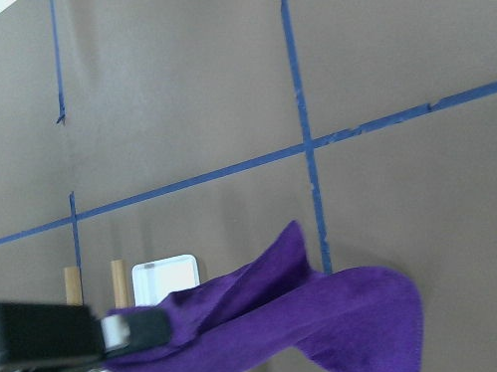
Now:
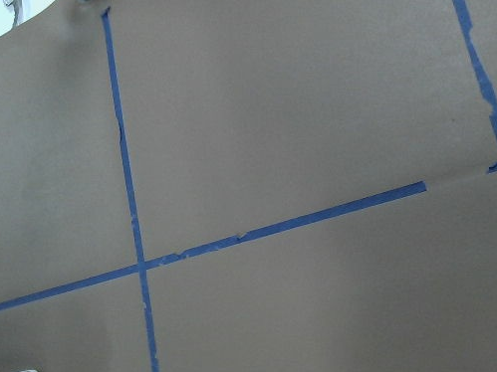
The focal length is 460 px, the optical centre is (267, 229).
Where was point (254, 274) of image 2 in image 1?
[449, 146]
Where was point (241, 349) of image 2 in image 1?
[430, 230]
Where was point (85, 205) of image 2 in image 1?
[241, 84]
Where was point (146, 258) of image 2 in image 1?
[314, 136]
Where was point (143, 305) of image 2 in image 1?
[311, 187]
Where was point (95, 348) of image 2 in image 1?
[255, 232]
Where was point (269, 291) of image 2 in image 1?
[468, 165]
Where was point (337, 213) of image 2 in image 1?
out of view
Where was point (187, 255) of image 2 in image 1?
[364, 130]
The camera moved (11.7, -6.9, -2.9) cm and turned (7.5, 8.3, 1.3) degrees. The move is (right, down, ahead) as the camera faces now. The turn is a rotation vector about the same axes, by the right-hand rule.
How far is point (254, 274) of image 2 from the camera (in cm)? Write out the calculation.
In image 1: (449, 146)
Lens distortion: small
With the camera's turn undone = (449, 146) rotated by (-7.5, -8.3, -1.3) degrees = (372, 206)
Parallax in x = 372 - 254 = 118 px
Pixels from centre = 372 - 267 = 105 px
Depth = (focal length · move right - pixels from centre · move ahead) / parallax = (460 · 11.7 - 105 · (-2.9)) / 118 = (5382 - (-304.5)) / 118 = 5686.5 / 118 = 48.2 cm
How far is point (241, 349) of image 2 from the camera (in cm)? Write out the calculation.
In image 1: (430, 230)
Lens distortion: small
With the camera's turn undone = (430, 230) rotated by (-7.5, -8.3, -1.3) degrees = (360, 287)
Parallax in x = 360 - 241 = 119 px
Pixels from centre = 360 - 267 = 93 px
Depth = (focal length · move right - pixels from centre · move ahead) / parallax = (460 · 11.7 - 93 · (-2.9)) / 119 = (5382 - (-269.7)) / 119 = 5651.7 / 119 = 47.5 cm
